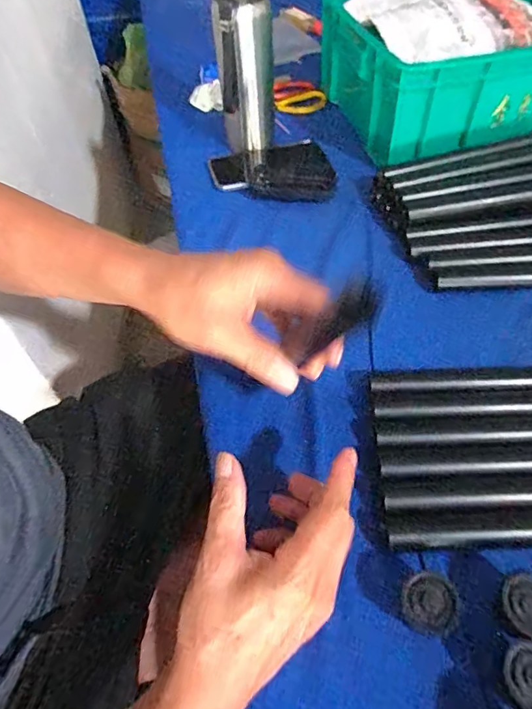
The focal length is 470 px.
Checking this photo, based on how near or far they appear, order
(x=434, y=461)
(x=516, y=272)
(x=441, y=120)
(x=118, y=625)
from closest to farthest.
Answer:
(x=434, y=461)
(x=118, y=625)
(x=516, y=272)
(x=441, y=120)

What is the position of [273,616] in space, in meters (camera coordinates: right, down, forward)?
(0.005, 0.138, 0.263)

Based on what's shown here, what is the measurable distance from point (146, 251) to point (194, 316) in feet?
0.22

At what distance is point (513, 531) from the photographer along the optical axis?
0.34 meters

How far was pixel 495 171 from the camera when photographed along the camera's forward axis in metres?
0.55

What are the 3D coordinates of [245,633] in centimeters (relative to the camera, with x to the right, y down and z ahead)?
(-1.0, 14.9, 26.7)

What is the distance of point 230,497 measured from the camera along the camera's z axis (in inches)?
11.60

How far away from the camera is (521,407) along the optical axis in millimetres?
393

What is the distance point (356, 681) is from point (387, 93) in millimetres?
590

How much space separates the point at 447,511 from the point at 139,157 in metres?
1.32

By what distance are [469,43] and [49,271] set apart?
57.2cm

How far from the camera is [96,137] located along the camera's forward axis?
4.246ft

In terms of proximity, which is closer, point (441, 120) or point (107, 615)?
point (107, 615)

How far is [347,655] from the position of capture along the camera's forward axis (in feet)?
1.05

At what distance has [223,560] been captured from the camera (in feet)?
0.92

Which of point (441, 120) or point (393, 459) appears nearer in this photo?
point (393, 459)

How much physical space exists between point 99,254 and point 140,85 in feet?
3.66

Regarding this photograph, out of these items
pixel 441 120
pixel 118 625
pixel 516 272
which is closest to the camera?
pixel 118 625

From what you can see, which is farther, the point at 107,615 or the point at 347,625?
the point at 107,615

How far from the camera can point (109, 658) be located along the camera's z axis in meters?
0.41

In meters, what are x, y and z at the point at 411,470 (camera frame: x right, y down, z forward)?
(0.113, 0.087, 0.366)

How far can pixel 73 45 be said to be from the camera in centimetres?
117.7

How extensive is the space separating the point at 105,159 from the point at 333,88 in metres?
0.81
